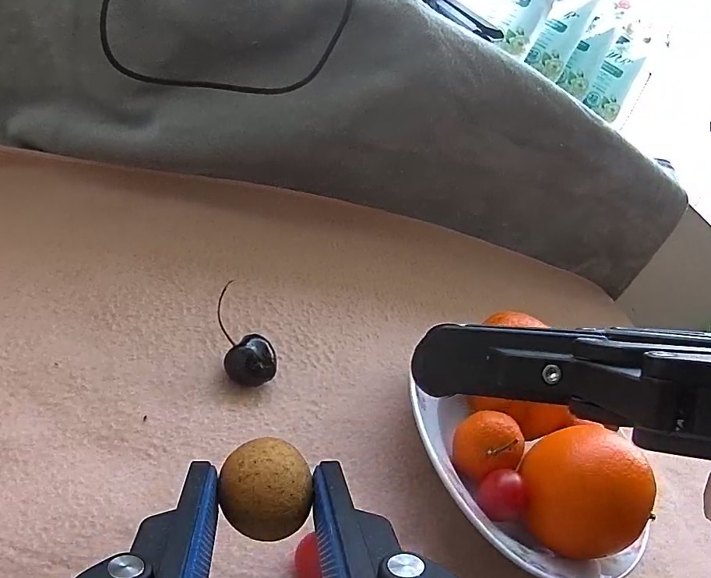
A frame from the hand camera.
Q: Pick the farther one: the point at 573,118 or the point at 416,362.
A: the point at 573,118
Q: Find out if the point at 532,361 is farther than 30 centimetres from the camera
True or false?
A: false
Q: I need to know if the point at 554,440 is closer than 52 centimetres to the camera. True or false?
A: true
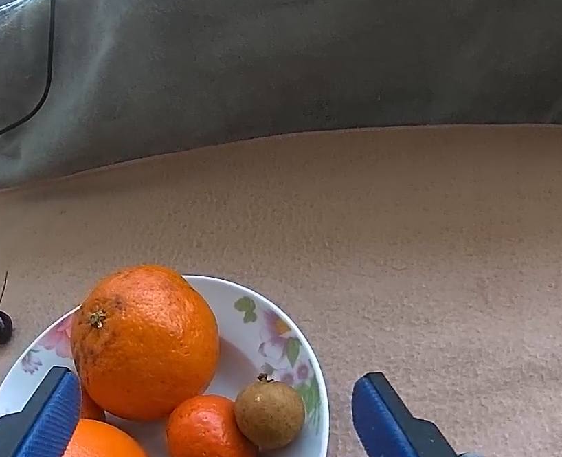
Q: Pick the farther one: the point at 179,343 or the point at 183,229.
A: the point at 183,229
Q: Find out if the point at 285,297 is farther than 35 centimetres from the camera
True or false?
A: false
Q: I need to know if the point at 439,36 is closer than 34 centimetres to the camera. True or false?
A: true
